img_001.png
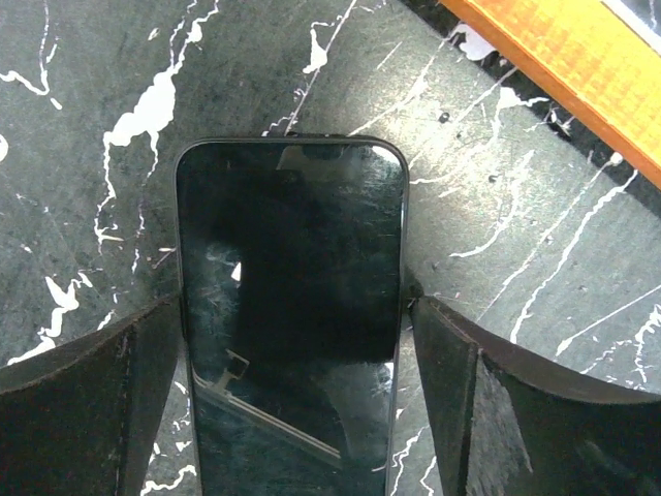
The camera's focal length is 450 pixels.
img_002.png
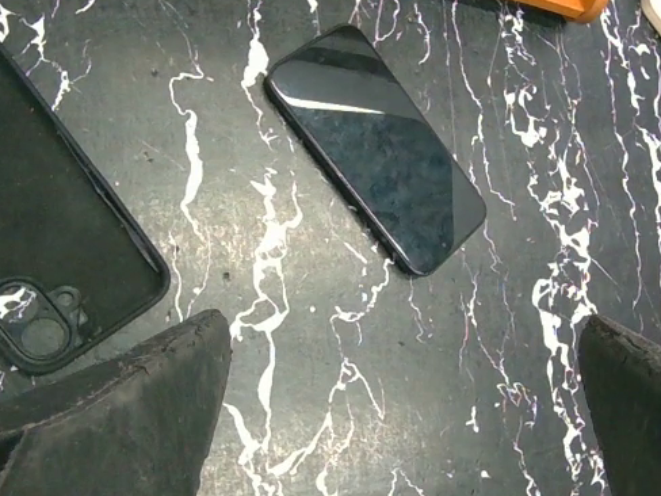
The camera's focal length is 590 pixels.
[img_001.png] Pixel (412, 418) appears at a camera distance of 166 mm.
